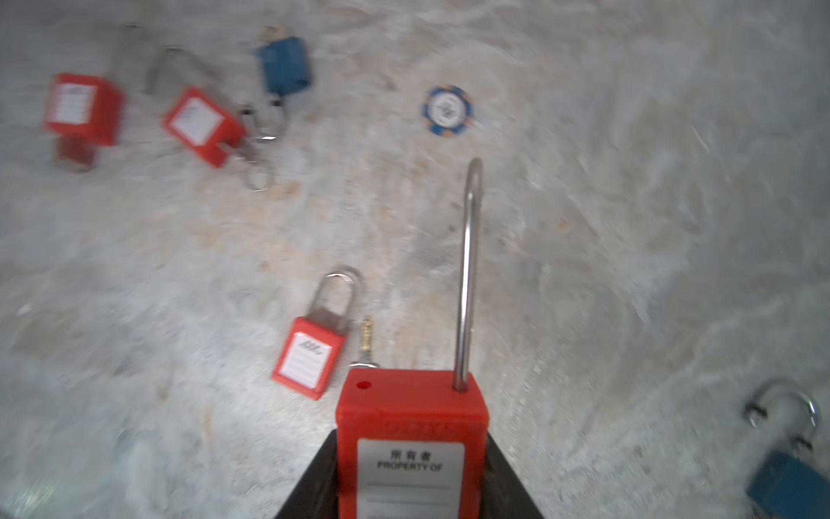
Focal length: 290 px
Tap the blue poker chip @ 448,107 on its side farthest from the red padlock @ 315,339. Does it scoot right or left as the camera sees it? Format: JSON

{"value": "left"}

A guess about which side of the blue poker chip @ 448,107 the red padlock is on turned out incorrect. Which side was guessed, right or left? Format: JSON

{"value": "right"}

